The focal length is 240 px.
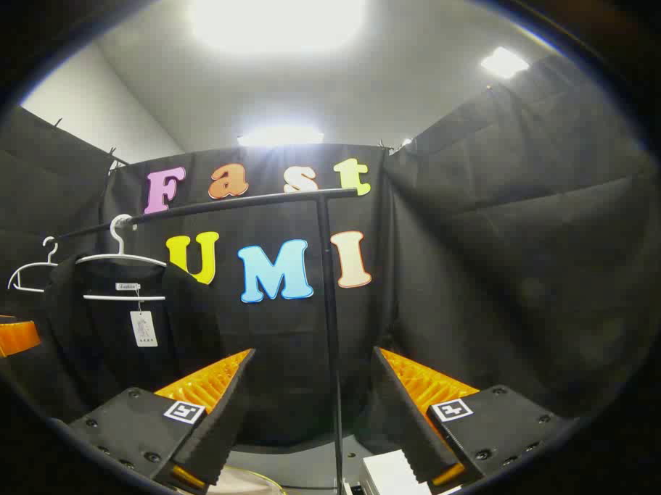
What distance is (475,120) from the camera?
59.1 cm

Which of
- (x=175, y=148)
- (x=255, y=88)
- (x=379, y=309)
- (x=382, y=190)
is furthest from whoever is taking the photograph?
(x=175, y=148)

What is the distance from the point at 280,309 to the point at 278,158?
0.968 meters

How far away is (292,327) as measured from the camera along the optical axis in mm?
1024

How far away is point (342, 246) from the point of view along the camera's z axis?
1.136 meters

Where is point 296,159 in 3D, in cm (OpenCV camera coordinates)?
(-19.6, -60.4, 129.1)

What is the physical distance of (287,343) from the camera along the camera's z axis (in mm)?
999

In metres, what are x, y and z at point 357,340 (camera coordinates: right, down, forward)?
(0.136, 0.512, 1.039)

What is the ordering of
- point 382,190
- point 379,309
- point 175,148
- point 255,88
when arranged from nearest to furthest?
1. point 379,309
2. point 382,190
3. point 255,88
4. point 175,148

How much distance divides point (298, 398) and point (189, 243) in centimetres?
107.0

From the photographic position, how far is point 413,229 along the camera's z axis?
3.340 feet

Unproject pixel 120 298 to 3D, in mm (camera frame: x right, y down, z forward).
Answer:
(-418, 114, 311)

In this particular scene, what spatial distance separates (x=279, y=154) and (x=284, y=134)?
1.687m

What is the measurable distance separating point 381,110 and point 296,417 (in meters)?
3.404

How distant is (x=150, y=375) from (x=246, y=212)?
0.983 meters

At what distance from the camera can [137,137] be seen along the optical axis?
1.747 m

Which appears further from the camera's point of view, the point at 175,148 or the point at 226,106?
the point at 175,148

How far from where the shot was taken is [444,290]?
31.60 inches

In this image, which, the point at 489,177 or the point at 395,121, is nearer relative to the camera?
the point at 489,177

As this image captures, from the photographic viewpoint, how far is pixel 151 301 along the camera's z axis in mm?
363

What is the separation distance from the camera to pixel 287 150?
130.4 centimetres

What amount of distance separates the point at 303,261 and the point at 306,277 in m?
0.085

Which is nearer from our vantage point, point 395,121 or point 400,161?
point 400,161
